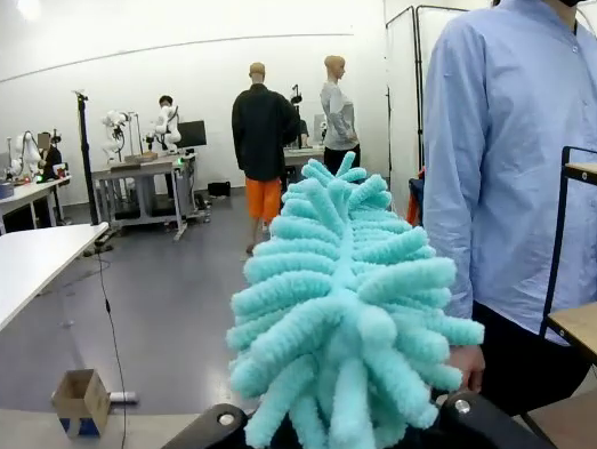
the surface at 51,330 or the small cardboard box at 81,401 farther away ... surface at 51,330
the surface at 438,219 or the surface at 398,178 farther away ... surface at 398,178
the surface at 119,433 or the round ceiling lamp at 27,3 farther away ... round ceiling lamp at 27,3
